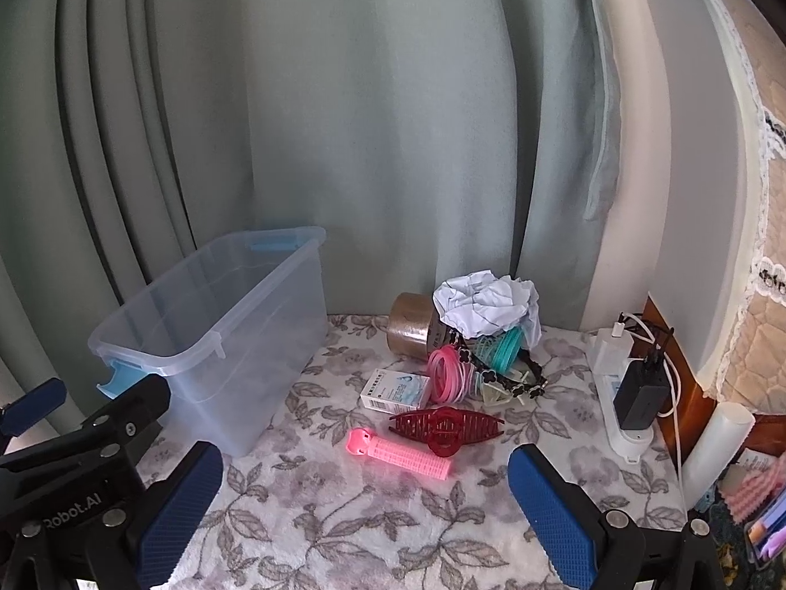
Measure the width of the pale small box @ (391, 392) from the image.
7.1 centimeters

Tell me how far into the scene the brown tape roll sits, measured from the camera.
39.2 centimeters

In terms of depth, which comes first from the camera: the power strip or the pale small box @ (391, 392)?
the power strip

